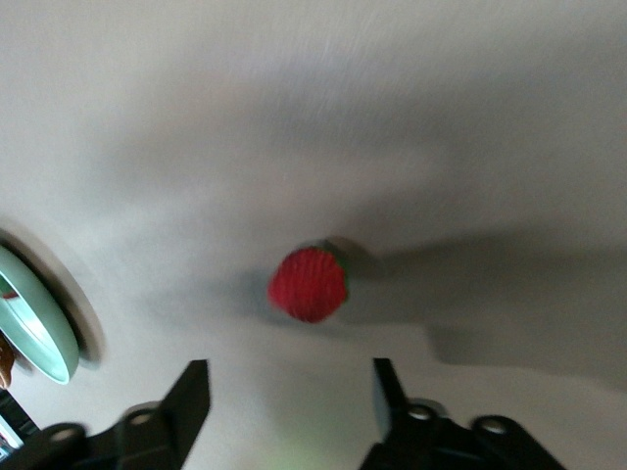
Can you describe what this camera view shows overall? A red strawberry-like object with a bit of green rests on a plain pale surface, with soft shadows stretching to the right. Part of a light green, rounded dish shows at the left edge. Two black gripper fingers reach in from the bottom.
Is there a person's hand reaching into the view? No, there isn't.
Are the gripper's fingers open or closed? Open
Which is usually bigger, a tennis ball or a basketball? A basketball is much bigger than a tennis ball.
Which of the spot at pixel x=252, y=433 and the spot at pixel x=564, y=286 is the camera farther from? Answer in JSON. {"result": "spot at pixel x=252, y=433"}
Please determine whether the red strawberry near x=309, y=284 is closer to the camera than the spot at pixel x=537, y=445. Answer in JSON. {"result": false}
